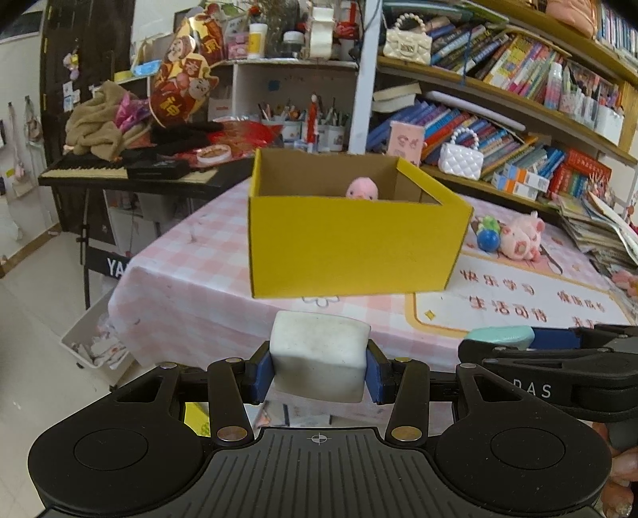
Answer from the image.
[INFO] closer to viewer the white block at x=319, y=355 vs pixel x=494, y=409: pixel x=494, y=409
[INFO] Euclidean distance the white block at x=319, y=355 to pixel x=422, y=99 (mm): 864
[INFO] nearest pick (pixel x=507, y=266, pixel x=368, y=358): pixel x=368, y=358
[INFO] pixel x=70, y=239 z-depth (mm): 1633
[INFO] straight-line distance pixel x=507, y=266 to pixel x=70, y=239 (mm): 2511
